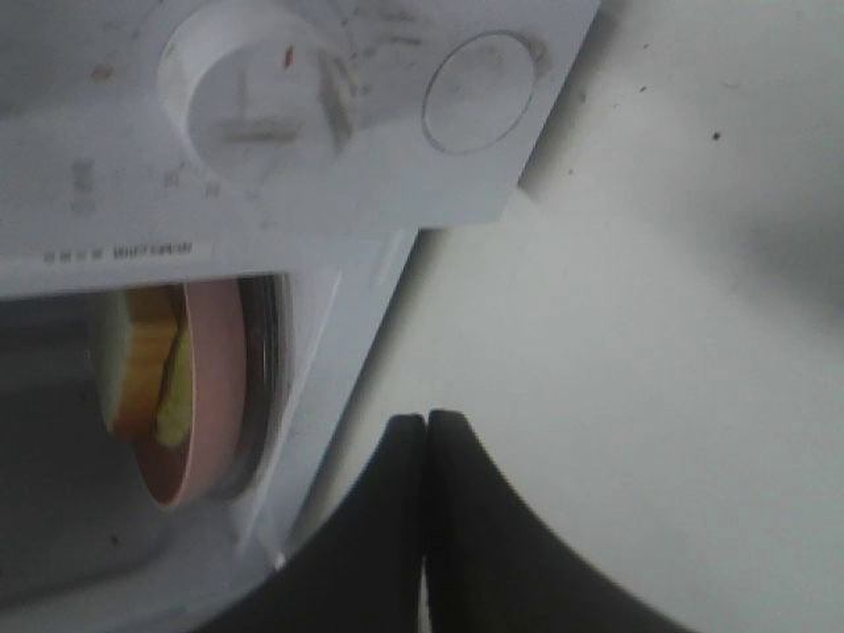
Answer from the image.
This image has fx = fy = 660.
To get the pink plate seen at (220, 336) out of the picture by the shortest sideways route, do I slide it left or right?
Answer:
left
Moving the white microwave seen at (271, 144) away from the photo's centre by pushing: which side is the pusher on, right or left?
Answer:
right
